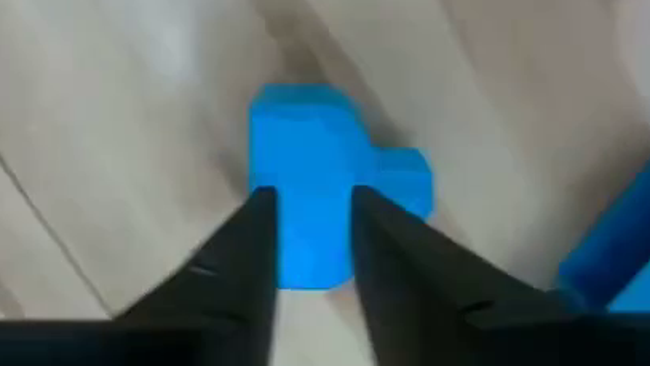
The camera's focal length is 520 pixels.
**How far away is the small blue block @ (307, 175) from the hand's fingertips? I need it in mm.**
35 millimetres.

